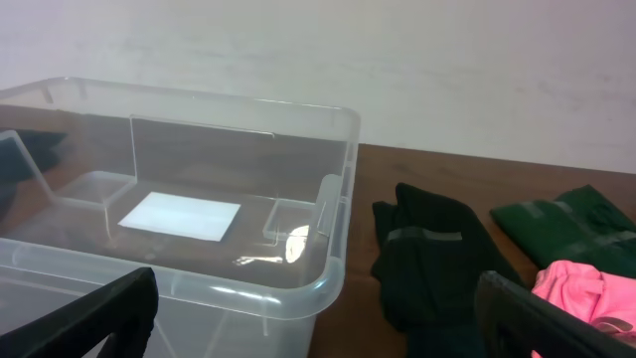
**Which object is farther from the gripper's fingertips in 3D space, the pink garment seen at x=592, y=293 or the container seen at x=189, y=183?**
the container

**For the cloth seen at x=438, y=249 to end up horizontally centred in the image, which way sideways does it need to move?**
left

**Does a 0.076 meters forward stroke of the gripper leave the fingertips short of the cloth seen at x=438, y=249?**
yes

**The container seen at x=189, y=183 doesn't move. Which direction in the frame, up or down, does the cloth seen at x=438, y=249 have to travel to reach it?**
up

